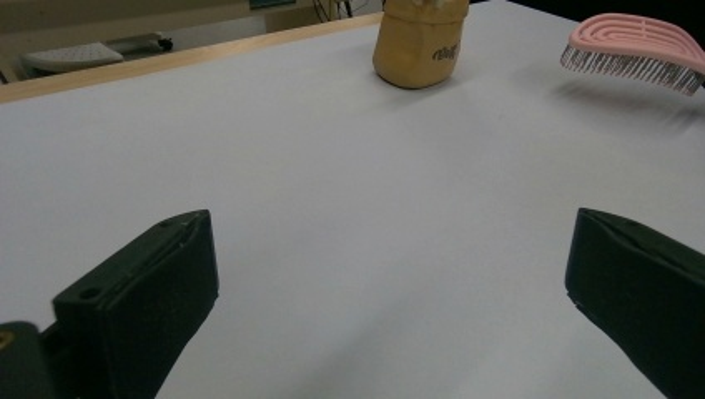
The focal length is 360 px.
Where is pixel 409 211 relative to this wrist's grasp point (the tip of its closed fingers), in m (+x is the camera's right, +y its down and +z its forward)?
(0.025, 0.000, 0.109)

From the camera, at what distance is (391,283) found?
0.18 metres

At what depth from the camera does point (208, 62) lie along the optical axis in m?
0.37

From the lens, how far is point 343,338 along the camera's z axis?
0.525 feet

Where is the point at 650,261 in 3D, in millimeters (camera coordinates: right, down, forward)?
(57, 12, 69)

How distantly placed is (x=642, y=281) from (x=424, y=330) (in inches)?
4.19

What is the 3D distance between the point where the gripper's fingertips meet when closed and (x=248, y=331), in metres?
0.09

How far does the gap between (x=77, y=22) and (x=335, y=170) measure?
1289 millimetres

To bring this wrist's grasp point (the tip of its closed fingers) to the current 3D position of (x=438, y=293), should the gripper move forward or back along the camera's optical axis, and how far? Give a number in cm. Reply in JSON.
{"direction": "forward", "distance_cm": 6.6}

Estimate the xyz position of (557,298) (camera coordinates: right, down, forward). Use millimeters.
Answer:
(103, 50, 181)

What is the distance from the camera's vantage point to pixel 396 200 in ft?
0.75

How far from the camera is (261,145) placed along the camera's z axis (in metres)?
0.27

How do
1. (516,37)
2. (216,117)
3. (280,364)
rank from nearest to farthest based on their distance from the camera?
(280,364) → (216,117) → (516,37)

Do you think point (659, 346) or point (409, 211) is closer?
point (659, 346)

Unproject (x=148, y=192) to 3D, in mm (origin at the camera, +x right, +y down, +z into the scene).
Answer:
(-127, -5, 224)

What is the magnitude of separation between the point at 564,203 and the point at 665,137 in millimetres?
158

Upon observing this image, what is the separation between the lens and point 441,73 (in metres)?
0.34

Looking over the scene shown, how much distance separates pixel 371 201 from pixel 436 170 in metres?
0.06

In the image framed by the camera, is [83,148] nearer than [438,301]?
No

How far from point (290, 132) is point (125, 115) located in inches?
5.31

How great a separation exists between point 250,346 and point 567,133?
294 millimetres

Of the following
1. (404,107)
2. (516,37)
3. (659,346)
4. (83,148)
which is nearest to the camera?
(659,346)

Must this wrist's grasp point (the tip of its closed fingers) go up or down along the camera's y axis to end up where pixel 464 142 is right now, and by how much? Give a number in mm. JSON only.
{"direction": "up", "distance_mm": 53}

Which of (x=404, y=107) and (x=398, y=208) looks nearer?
(x=398, y=208)

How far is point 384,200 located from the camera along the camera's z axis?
229 mm

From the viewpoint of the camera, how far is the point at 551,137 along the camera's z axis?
0.972 feet

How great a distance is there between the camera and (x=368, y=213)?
220mm
